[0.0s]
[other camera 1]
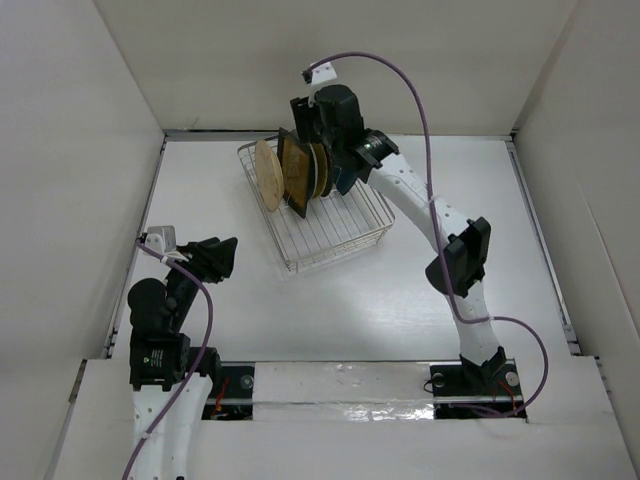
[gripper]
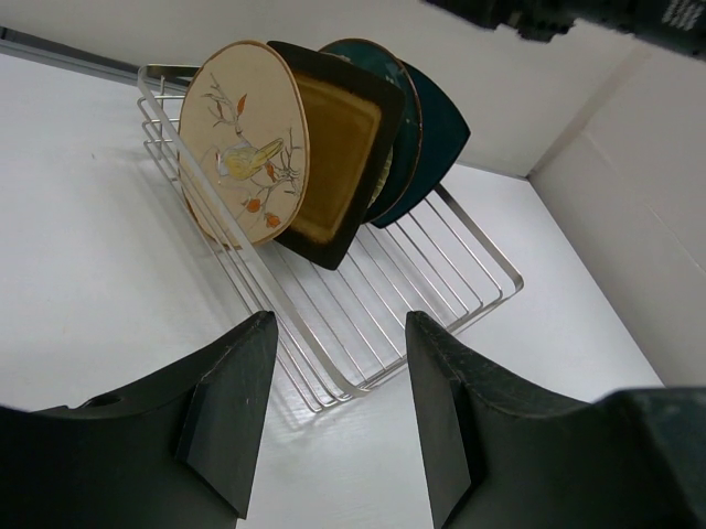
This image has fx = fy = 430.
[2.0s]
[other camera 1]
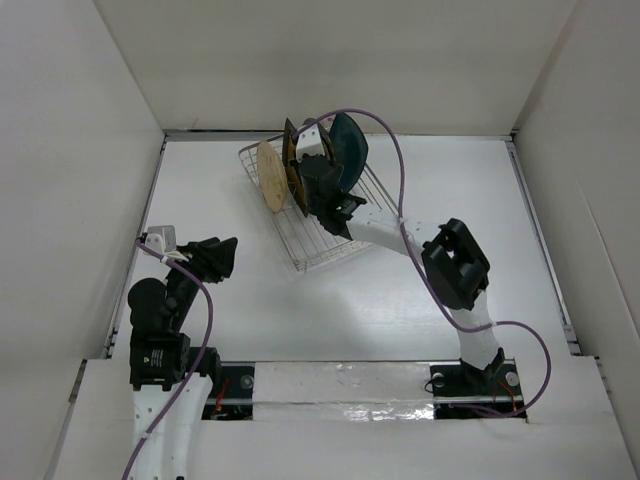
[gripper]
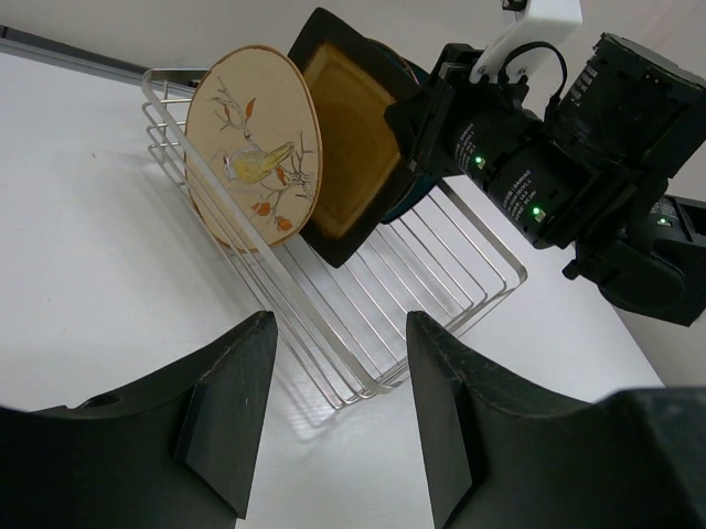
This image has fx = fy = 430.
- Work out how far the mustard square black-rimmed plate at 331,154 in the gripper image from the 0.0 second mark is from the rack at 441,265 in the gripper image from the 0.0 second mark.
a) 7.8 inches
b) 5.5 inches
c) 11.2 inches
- c
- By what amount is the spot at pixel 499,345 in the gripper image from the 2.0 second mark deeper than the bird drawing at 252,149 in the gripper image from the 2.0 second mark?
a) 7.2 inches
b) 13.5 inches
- a
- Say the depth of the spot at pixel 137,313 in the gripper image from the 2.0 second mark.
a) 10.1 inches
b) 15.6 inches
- b
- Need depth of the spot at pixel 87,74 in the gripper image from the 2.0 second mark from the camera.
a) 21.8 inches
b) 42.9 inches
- a
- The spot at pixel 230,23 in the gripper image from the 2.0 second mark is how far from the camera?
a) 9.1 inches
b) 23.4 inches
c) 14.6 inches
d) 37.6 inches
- b
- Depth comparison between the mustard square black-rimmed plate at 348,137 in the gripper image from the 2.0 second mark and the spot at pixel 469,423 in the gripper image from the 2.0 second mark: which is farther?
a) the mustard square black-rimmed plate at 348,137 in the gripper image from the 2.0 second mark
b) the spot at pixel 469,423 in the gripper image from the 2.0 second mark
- a
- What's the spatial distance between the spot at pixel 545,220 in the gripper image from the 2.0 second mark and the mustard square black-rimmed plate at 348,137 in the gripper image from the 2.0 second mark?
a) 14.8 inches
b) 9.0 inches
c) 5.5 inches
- b
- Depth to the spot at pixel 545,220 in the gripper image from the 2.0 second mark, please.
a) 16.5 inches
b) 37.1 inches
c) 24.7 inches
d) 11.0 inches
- d
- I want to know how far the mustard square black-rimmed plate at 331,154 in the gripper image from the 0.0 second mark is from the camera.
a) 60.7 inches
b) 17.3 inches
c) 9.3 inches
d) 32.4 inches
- b
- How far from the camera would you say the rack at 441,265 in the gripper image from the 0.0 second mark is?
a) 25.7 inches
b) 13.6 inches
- a
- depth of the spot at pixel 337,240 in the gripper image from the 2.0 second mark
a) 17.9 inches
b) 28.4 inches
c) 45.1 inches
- a
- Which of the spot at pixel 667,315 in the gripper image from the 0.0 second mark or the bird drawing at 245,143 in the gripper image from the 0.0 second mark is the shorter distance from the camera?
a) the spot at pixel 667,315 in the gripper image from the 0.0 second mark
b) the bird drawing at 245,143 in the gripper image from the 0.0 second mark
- b
